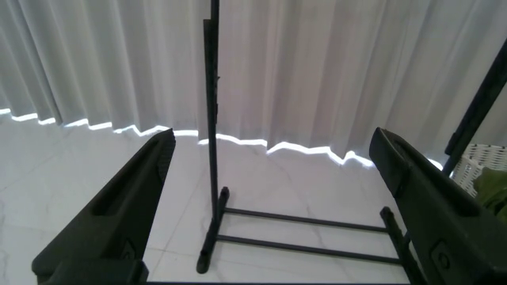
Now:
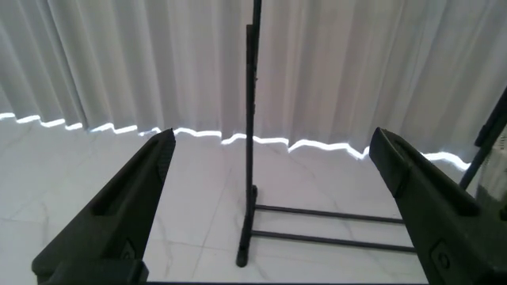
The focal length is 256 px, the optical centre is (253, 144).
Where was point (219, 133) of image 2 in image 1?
[196, 133]
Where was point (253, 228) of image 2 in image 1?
[220, 232]
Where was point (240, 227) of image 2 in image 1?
[205, 231]
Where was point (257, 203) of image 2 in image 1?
[228, 206]
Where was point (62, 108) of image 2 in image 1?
[34, 102]
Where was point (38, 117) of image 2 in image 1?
[8, 111]
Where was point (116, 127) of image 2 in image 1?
[90, 123]
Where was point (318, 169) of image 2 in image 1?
[295, 172]
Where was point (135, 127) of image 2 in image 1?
[110, 123]
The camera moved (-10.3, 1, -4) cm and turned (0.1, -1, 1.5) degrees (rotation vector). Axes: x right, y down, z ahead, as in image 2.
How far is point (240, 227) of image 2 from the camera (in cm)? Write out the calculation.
Match in image 1: (205, 231)
Lens distortion: small
With the camera's turn undone = (205, 231) rotated by (-0.1, 1, -1.5) degrees = (212, 232)
Parallax in x = 212 - 240 = -28 px
Pixels from centre = 212 - 253 = -41 px
Depth = (focal length × move right - pixels from centre × move ahead) / parallax = (256 × (-10.3) - (-41) × (-4)) / (-28) = (-2636.8 - 164) / (-28) = -2800.8 / (-28) = 100.0 cm
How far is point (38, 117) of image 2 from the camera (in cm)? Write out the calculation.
Match in image 1: (8, 111)
Lens distortion: too large to triangulate
Depth by eye ≈ 168.0 cm
